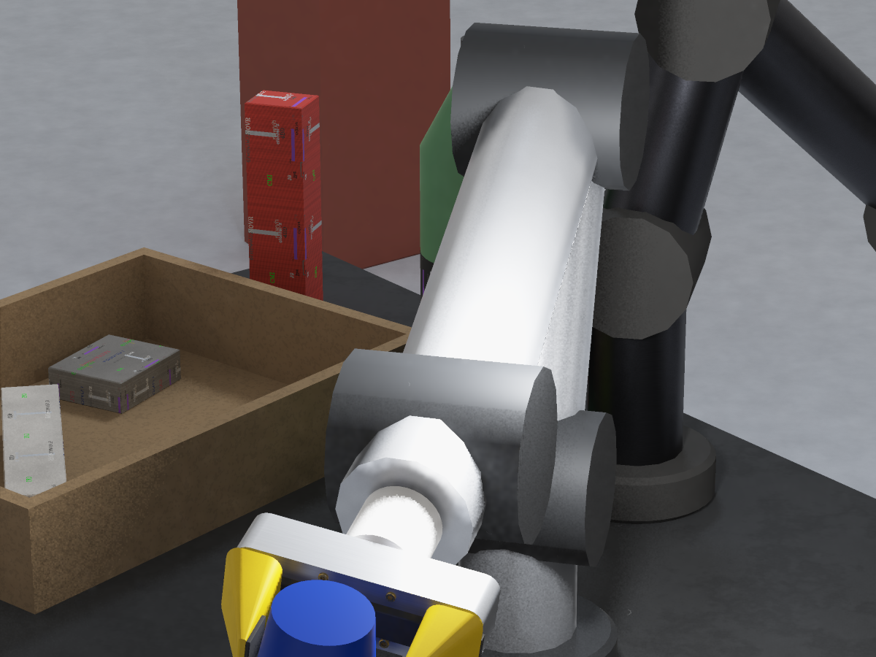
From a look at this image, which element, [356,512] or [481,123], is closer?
[356,512]

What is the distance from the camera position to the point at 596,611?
175.7cm

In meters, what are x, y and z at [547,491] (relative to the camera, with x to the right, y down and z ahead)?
(0.058, 0.086, 1.497)

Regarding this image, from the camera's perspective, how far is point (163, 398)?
2.164 metres

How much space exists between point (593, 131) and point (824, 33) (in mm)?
4454

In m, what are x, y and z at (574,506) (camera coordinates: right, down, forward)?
(0.080, 0.104, 1.649)

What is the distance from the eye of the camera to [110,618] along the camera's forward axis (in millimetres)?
1826

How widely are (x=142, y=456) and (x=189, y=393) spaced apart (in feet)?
0.957

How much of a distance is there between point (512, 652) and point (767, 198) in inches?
131.88

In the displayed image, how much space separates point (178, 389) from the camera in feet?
7.152

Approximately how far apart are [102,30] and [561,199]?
4565mm

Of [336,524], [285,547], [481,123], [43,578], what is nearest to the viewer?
[285,547]

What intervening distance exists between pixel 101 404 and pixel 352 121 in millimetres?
2439

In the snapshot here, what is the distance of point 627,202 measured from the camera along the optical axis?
189.9 centimetres

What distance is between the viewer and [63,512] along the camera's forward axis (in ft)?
6.008

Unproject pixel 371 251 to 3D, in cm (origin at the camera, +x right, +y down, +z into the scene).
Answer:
(-10.9, -12.7, 465.1)

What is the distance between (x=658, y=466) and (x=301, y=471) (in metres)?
0.255

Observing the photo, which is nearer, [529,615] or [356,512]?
[356,512]

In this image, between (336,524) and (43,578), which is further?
(336,524)

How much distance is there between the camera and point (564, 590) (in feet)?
5.594

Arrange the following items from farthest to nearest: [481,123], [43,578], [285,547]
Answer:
[43,578]
[481,123]
[285,547]

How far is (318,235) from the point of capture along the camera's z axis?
2.289 metres

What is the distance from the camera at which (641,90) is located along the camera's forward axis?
1.702m
